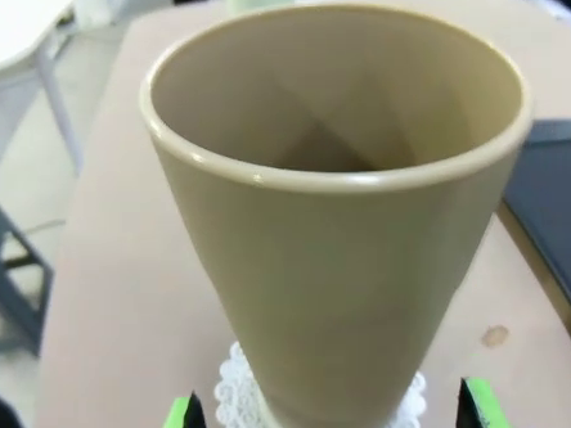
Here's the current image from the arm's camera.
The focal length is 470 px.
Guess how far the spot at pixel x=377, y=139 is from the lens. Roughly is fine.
Close to 14 cm.
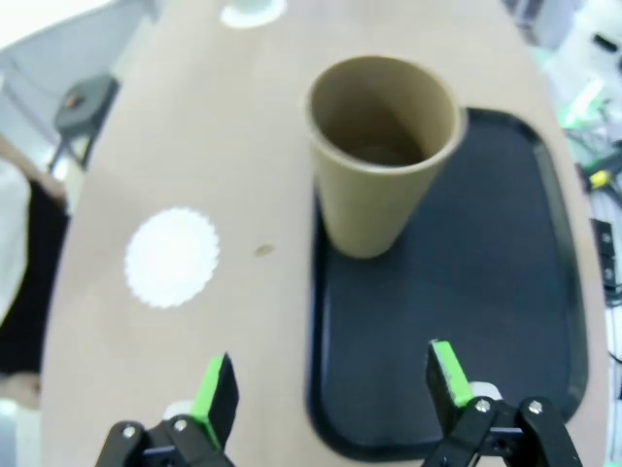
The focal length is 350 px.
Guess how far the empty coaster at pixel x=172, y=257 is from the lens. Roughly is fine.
Close to 32 cm.
